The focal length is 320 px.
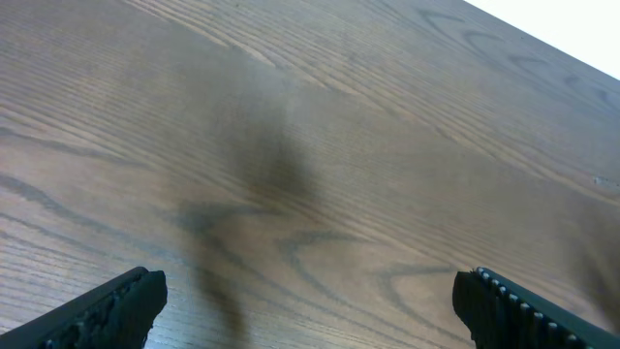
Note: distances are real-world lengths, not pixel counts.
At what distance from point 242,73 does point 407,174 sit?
239mm

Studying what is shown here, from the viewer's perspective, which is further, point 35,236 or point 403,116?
point 403,116

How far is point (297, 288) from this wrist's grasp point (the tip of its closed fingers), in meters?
0.223

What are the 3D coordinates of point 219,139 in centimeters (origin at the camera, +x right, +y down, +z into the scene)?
(-10.0, -3.9, 33.8)

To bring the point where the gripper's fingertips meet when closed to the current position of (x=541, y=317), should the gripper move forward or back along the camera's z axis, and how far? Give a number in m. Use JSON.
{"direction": "back", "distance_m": 0.028}

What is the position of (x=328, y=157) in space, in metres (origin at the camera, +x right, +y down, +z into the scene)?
(0.019, -0.021, 0.372)

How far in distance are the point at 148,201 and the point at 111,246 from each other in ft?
0.159

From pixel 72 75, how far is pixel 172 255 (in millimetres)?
212

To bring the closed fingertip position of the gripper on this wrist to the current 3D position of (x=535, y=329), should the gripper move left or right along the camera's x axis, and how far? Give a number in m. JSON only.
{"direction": "right", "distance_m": 0.048}

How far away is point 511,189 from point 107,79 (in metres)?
0.529

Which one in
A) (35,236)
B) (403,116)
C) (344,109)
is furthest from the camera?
(403,116)

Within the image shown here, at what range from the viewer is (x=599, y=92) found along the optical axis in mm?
632

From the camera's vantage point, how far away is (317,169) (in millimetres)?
361

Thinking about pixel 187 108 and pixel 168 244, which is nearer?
pixel 168 244

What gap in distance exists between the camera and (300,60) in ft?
1.363

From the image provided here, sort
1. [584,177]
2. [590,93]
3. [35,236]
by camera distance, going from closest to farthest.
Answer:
[35,236], [584,177], [590,93]

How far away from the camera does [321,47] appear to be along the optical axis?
0.436m

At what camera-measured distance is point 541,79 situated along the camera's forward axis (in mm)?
583

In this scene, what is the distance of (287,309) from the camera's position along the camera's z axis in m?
0.295

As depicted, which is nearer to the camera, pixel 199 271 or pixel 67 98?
pixel 199 271

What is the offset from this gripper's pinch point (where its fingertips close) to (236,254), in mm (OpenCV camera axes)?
(-71, 42, 204)

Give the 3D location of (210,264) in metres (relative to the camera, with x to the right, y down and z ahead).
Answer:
(-0.094, 0.082, 0.289)

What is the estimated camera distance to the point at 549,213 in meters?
0.454

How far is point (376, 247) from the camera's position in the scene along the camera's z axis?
347 mm

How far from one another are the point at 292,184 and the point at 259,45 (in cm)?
19.3

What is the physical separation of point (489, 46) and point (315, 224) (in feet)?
1.607

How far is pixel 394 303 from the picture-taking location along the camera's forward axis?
1.080 feet
